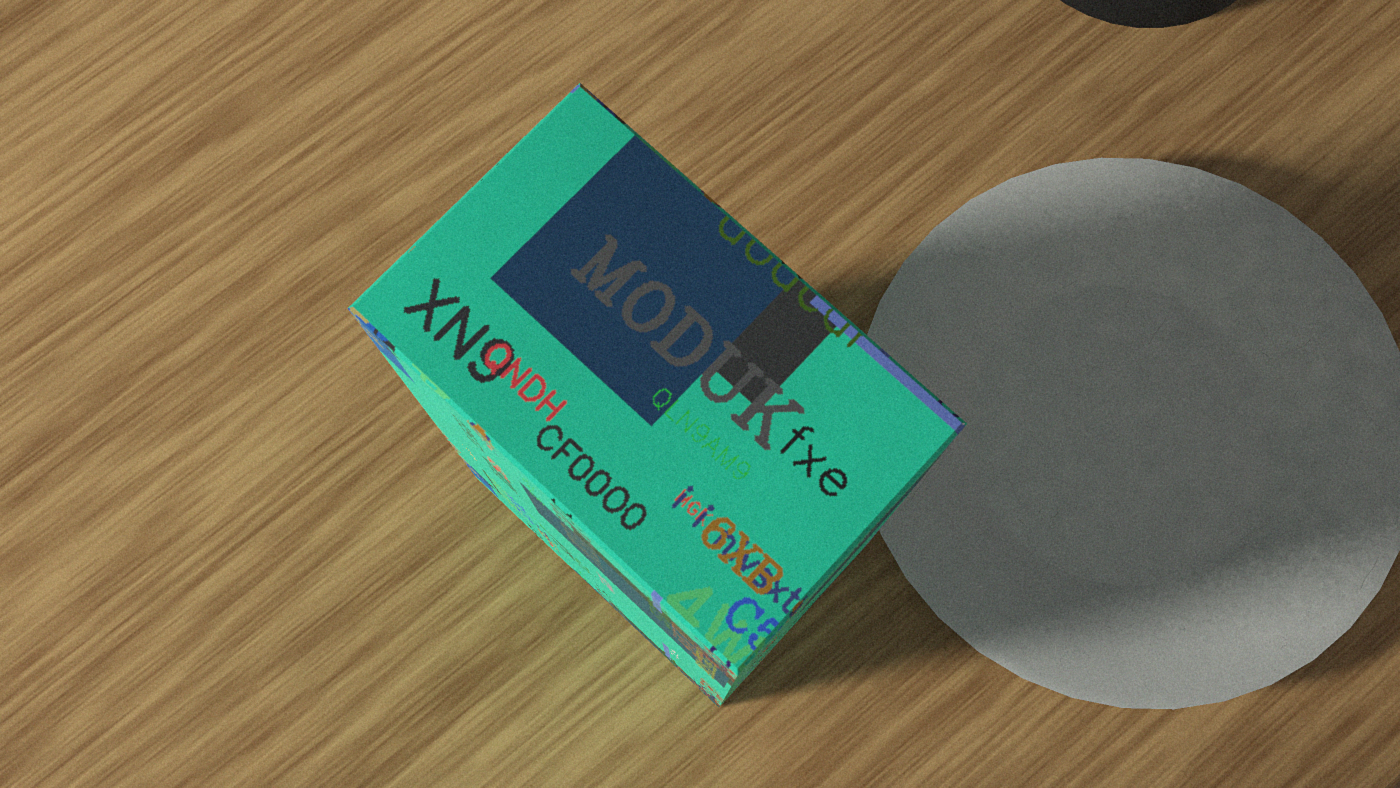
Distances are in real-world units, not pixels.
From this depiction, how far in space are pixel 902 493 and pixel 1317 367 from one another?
21.9 centimetres

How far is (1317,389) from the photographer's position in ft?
1.41

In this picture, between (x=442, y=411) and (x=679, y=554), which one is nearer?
(x=679, y=554)

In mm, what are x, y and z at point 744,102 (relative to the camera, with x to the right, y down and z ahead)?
(13, -87, 458)

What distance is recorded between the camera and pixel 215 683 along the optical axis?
418 millimetres

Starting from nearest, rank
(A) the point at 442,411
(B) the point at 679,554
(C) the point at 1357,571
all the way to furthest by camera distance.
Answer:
1. (B) the point at 679,554
2. (A) the point at 442,411
3. (C) the point at 1357,571

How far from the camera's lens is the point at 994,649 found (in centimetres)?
40.3

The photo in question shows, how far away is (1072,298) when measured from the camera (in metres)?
0.44

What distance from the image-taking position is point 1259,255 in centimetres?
43.4

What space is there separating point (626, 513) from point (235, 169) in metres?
0.24

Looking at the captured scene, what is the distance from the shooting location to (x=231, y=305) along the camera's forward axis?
44.3cm

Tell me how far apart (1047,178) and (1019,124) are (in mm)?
31

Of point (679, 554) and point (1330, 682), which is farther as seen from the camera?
point (1330, 682)

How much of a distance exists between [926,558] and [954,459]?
3.2cm

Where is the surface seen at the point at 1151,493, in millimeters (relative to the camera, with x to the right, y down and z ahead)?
(126, 28, 428)

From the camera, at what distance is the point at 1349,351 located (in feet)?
1.40

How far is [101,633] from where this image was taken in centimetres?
42.1
